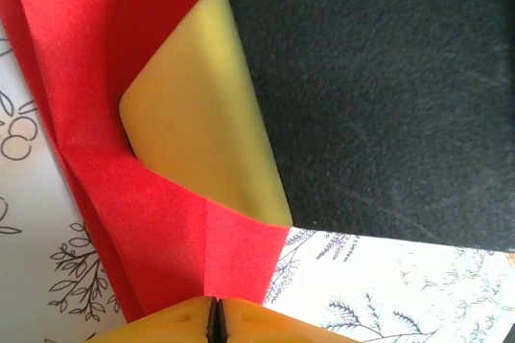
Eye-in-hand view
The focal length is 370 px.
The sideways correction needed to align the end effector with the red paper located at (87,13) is 2.7cm to the left.
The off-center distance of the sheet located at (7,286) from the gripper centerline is 4.3cm to the left.
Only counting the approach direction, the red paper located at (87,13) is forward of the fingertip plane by 1.2cm.
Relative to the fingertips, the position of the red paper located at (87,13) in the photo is higher.
